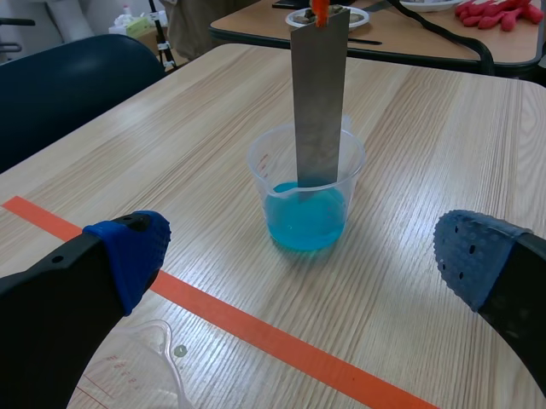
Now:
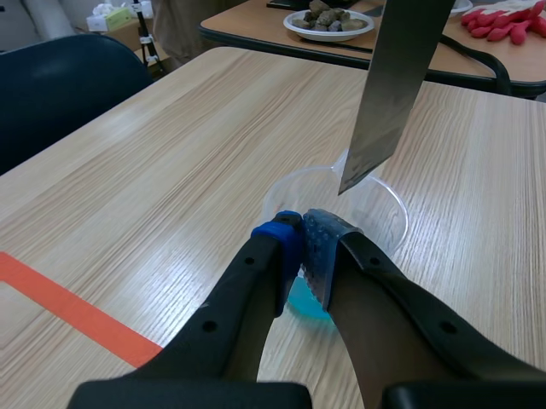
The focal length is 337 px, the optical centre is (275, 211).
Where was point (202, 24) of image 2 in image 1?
[212, 25]
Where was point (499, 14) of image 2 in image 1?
[490, 3]
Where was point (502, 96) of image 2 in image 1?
[484, 76]
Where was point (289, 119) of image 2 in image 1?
[286, 101]
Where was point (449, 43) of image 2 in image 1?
[440, 32]
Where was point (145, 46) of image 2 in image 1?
[162, 52]
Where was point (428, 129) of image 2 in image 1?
[412, 105]
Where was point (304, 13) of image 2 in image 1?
[304, 10]
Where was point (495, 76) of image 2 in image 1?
[480, 59]
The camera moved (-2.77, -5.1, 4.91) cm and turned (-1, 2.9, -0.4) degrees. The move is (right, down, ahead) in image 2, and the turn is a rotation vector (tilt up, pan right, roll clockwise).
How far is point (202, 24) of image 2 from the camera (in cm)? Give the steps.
In image 1: (212, 25)
Lens distortion: small
Corrected for the turn = (212, 25) rotated by (1, -2.9, 0.4) degrees = (195, 15)
Shift in y = 15 − 24 = -9 px, too small to triangulate
Depth ≈ 74.5 cm
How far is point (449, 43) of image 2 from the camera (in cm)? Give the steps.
In image 1: (440, 32)
Lens distortion: small
Corrected for the turn = (440, 32) rotated by (1, -2.9, 0.4) degrees = (422, 30)
Shift in x = 422 − 449 = -27 px
Pixels from centre = 422 − 275 = 147 px
Depth = (focal length × move right − pixels from centre × move ahead) ÷ shift = (337 × (-2.77) − 147 × 4.91) ÷ (-27) = (-933.49 − 721.77) ÷ (-27) = -1655.26 ÷ (-27) = 61.3 cm
